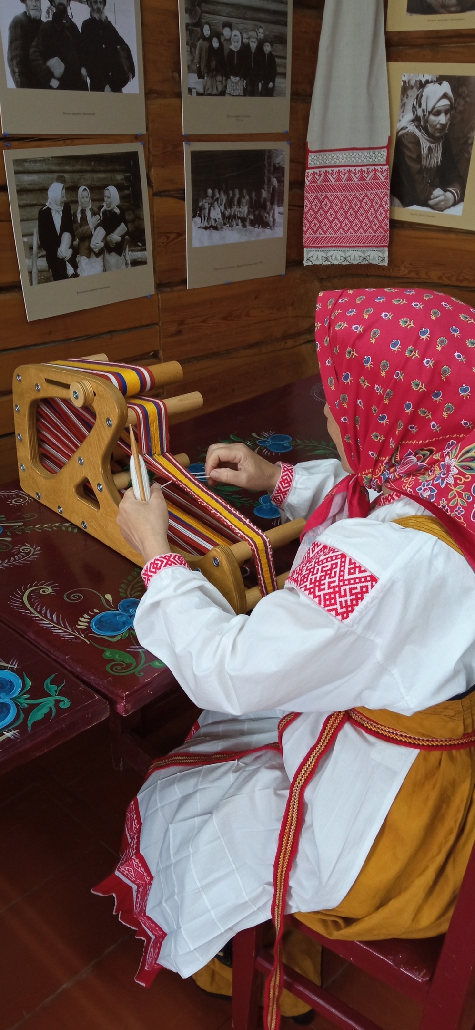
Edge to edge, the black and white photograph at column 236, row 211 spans 0.23m.
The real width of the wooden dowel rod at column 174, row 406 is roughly 0.03m.
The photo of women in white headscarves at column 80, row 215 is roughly 0.24m across.
